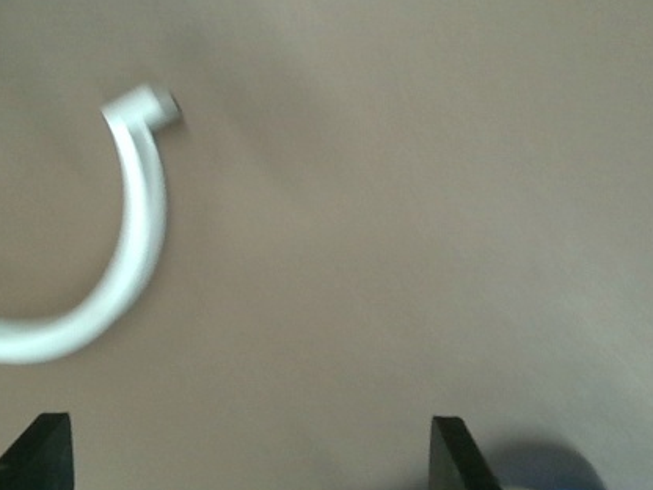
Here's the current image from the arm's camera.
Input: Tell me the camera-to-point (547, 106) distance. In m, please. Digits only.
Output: 0.277
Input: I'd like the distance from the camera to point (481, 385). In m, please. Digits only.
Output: 0.308
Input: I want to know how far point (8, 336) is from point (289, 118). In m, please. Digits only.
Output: 0.179
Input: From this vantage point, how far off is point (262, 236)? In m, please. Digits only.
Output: 0.299
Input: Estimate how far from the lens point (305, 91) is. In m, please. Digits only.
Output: 0.283
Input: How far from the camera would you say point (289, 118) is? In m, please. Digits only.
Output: 0.286
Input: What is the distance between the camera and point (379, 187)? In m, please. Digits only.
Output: 0.290
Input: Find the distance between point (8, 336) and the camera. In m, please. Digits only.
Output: 0.300
